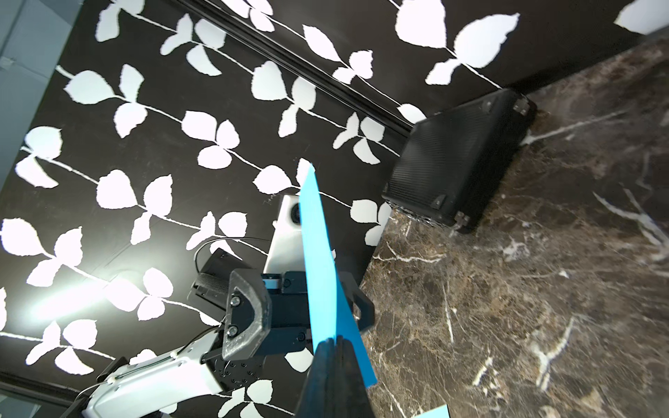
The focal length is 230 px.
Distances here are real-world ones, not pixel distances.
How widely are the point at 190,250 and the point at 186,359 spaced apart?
0.449 metres

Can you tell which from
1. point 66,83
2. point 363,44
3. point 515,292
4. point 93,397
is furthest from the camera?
point 66,83

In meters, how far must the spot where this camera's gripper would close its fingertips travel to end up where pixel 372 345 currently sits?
0.478

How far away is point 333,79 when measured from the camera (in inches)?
26.09

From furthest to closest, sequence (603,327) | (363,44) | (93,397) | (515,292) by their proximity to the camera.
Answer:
(363,44)
(93,397)
(515,292)
(603,327)

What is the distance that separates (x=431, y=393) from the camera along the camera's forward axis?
329 mm

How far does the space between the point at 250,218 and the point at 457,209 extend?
0.533 metres

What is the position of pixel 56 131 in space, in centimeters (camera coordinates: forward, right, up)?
(58.1, -68.2, 19.5)

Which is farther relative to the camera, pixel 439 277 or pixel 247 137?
pixel 247 137

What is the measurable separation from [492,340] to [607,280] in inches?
4.90

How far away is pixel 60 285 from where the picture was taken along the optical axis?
1.986 feet

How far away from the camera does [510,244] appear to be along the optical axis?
30.8 cm

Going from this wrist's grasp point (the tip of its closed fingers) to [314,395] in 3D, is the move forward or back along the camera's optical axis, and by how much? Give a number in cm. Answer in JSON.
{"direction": "back", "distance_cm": 3.1}

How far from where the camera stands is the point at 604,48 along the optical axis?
12.05 inches

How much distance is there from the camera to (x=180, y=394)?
10.90 inches

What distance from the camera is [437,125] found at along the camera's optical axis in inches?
19.39

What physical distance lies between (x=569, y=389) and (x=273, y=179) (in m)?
0.653

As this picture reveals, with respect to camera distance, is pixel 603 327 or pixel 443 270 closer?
pixel 603 327

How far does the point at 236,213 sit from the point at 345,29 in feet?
1.640

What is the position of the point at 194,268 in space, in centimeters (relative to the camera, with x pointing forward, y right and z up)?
(66.2, -38.6, -14.2)

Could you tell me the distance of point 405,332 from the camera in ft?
1.414

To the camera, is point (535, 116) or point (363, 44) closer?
point (535, 116)

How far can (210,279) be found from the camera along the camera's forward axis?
0.266 m

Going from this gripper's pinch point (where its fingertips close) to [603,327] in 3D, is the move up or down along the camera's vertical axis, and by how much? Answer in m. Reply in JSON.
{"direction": "down", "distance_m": 0.040}

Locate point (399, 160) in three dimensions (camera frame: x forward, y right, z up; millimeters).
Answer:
(613, 178, 133)

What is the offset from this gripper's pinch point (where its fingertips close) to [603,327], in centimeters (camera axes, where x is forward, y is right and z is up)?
(10.6, 23.4, -4.0)

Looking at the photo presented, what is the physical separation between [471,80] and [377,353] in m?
0.539
